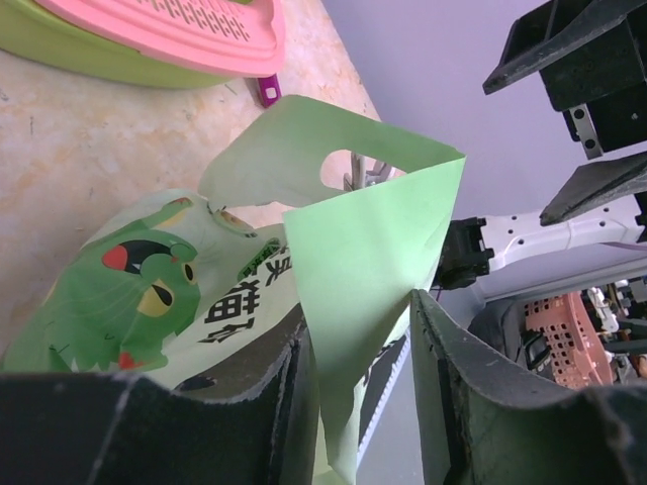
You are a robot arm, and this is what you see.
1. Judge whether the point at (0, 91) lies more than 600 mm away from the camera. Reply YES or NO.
NO
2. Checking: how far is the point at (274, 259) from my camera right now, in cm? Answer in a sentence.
The camera sees the point at (274, 259) at a depth of 24.7 cm.
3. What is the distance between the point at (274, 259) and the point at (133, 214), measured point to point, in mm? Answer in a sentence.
The point at (274, 259) and the point at (133, 214) are 86 mm apart.
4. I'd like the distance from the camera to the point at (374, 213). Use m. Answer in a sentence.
Measured from the camera, the point at (374, 213) is 0.119 m away.
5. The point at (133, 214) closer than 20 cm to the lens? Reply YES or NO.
NO
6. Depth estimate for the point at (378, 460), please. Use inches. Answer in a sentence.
The point at (378, 460) lies at roughly 19.6 in from the camera.
